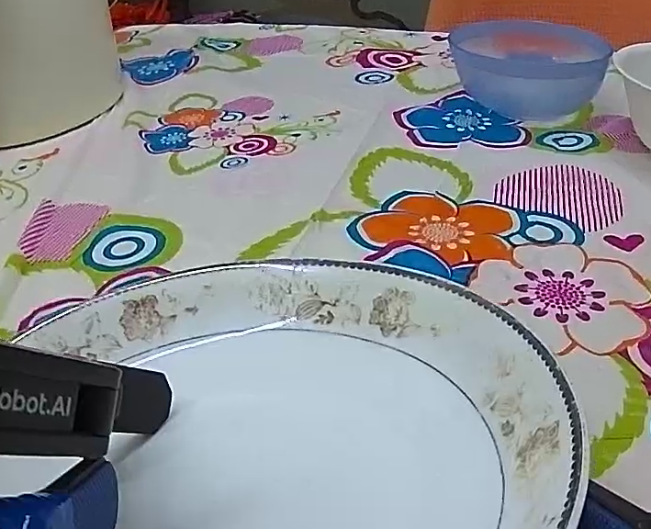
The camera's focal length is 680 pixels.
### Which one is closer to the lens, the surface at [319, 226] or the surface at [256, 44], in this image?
the surface at [319, 226]

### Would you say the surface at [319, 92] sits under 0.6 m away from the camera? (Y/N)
Y

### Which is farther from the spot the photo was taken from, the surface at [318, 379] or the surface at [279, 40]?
the surface at [279, 40]

